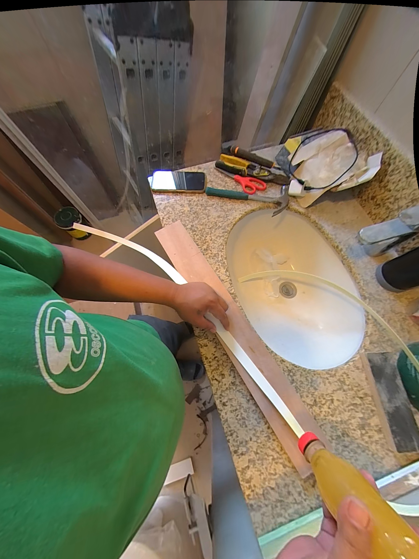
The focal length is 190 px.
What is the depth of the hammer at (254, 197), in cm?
57.6
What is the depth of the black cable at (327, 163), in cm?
53.5
